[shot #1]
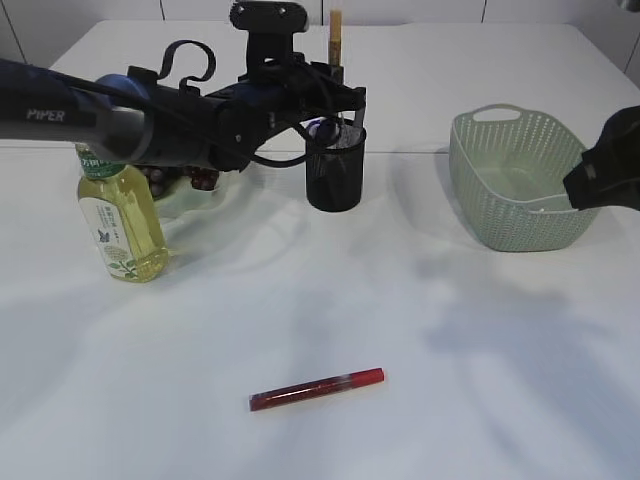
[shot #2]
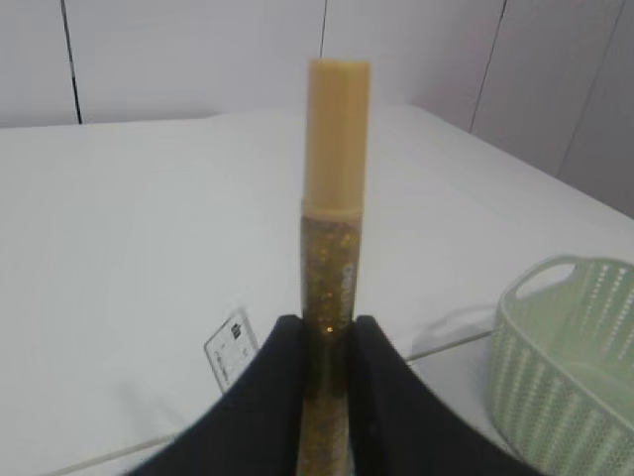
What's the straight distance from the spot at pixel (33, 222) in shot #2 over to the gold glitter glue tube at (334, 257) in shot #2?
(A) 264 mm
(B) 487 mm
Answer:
(B)
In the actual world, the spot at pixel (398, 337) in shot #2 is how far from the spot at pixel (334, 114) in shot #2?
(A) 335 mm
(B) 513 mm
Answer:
(A)
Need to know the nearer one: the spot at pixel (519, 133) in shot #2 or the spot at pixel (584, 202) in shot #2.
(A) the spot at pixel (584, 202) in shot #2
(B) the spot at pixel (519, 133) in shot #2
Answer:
(A)
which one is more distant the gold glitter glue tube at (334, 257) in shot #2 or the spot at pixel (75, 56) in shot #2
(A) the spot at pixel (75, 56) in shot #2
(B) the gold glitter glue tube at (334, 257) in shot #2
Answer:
(A)
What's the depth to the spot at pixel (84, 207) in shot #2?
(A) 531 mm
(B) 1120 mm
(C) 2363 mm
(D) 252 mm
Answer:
(A)
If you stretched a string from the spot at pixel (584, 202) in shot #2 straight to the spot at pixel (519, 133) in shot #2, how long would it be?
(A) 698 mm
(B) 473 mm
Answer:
(B)
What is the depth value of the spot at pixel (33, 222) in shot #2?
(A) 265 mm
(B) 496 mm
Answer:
(B)
